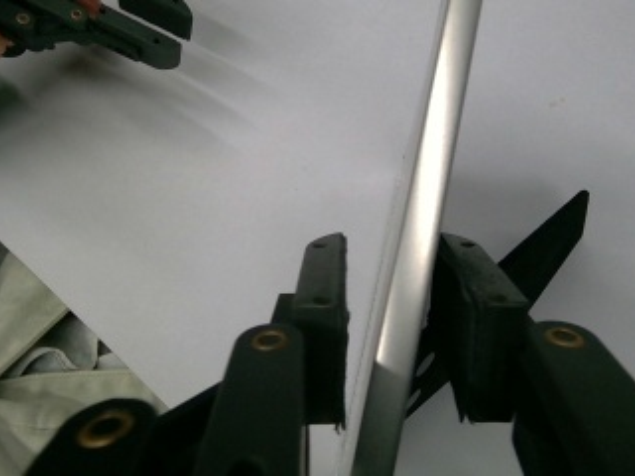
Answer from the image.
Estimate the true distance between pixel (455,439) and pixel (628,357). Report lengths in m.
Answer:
about 0.09 m
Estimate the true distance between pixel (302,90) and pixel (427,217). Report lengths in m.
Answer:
about 0.22 m
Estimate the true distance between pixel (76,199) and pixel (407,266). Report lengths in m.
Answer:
about 0.29 m
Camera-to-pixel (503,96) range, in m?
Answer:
about 0.23 m
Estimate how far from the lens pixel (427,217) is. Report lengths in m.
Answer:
about 0.07 m
